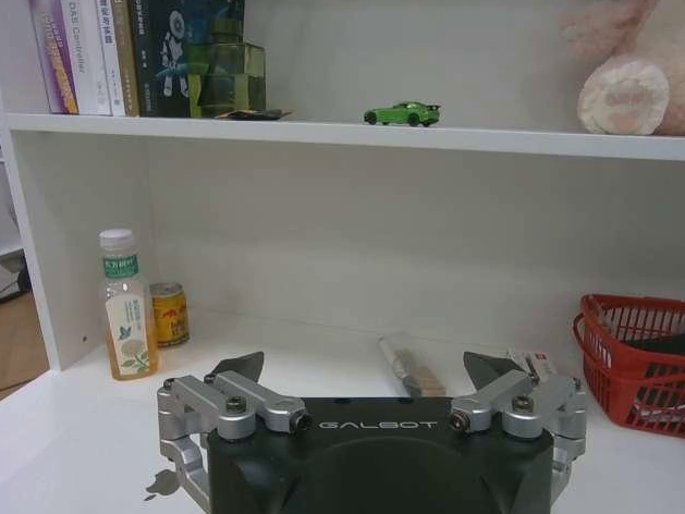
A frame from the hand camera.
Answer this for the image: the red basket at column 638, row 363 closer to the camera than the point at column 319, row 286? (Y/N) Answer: Y
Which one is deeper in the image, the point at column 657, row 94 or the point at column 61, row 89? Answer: the point at column 61, row 89
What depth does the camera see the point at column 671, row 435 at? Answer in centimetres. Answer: 50.8 centimetres
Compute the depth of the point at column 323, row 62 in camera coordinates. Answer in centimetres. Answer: 62.6 centimetres
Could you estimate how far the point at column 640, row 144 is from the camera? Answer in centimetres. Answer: 36.3 centimetres
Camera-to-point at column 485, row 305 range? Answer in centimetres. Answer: 68.1 centimetres
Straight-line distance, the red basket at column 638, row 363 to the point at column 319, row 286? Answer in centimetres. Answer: 46.0 centimetres
